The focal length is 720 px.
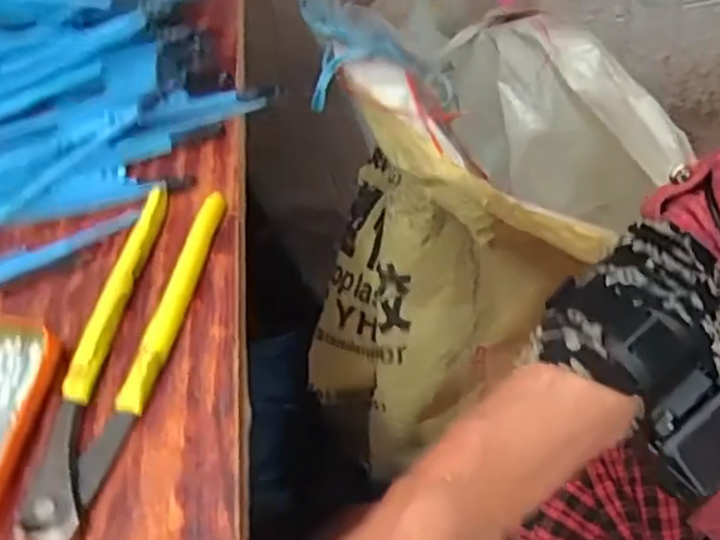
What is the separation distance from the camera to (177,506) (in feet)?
1.24

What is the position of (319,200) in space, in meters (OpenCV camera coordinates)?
(-0.057, -0.111, 1.179)

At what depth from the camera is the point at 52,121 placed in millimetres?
492

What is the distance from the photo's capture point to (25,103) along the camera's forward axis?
0.49m

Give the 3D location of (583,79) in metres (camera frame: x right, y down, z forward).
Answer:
(0.187, -0.159, 0.581)

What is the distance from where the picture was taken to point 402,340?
0.77 metres

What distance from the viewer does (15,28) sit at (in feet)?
1.60

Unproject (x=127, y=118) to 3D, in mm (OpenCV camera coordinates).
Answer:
(-145, -97, 495)

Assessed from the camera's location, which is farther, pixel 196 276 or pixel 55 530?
pixel 196 276

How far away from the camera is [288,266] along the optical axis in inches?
47.94

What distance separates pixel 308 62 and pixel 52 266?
1.614 ft

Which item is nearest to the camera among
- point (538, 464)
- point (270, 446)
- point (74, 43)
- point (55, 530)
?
point (538, 464)

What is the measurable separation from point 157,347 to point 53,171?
0.509 ft

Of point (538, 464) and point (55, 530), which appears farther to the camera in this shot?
point (55, 530)

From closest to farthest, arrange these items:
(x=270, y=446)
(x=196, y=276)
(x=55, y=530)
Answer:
(x=55, y=530), (x=196, y=276), (x=270, y=446)

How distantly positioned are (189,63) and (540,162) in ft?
1.18

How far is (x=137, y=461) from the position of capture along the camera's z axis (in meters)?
0.39

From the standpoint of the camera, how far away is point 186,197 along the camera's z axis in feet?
1.58

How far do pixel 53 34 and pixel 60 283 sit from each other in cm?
15.6

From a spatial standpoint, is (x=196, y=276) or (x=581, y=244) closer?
(x=196, y=276)

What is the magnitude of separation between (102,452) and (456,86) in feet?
1.67

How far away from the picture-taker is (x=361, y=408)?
40.21 inches

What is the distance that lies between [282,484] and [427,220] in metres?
0.48
